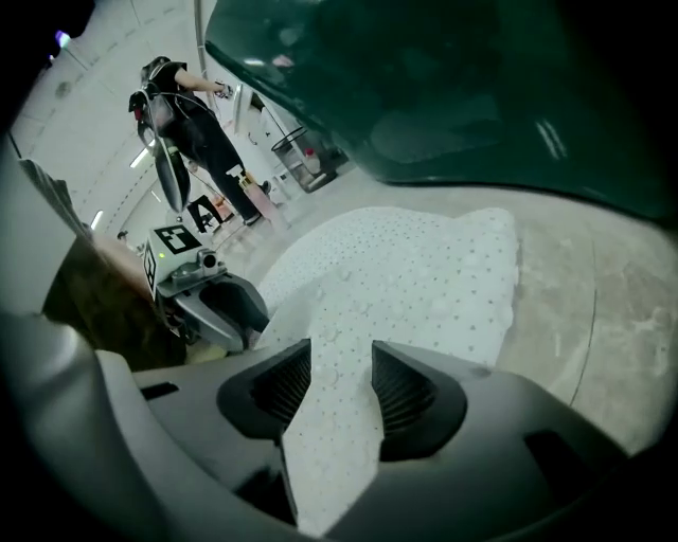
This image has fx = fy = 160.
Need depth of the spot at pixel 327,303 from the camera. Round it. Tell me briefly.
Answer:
Estimated at 23 cm.
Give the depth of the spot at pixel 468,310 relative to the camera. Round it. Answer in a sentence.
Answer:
Its depth is about 14 cm.
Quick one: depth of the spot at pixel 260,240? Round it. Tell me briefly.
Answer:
65 cm.
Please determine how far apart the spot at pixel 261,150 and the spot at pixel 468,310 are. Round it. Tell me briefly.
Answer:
Approximately 159 cm.
